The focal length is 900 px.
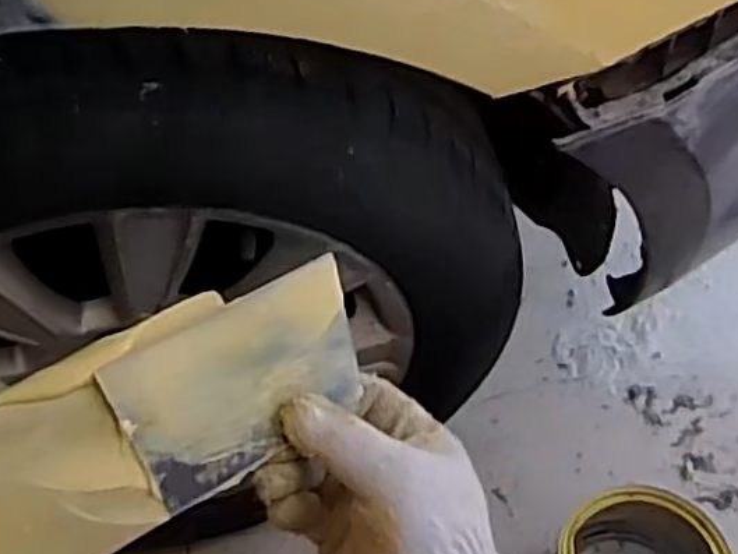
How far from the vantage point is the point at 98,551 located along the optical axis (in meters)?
0.386

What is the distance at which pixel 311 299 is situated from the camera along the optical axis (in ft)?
1.508

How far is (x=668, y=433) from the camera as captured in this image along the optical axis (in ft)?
3.430

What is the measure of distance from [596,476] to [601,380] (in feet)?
0.413

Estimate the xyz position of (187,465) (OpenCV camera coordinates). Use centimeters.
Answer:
(-8.3, 8.7, 41.0)

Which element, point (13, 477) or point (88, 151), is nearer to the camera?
point (13, 477)

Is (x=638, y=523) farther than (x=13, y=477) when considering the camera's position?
Yes

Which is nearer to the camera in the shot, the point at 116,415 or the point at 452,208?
the point at 116,415

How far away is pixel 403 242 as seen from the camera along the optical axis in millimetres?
656

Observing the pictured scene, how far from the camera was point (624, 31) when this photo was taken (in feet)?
1.725

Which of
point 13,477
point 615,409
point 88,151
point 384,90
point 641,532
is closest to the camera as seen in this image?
point 13,477

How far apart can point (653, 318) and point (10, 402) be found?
90.9 centimetres

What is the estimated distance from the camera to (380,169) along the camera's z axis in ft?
1.941

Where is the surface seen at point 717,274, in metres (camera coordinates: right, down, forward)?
(0.452, -0.004, 1.169)

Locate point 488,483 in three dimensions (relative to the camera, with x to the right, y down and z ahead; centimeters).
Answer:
(13.7, 23.7, 102.7)

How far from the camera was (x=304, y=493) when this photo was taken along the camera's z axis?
0.446m

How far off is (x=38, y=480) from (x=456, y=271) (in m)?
0.399

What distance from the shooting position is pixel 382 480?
410mm

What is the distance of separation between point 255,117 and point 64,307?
22.7 centimetres

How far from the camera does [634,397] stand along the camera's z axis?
42.39 inches

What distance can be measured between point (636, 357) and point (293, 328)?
0.756 meters

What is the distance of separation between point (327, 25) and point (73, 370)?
7.97 inches

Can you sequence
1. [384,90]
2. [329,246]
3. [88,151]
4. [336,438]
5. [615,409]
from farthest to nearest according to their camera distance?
1. [615,409]
2. [329,246]
3. [384,90]
4. [88,151]
5. [336,438]
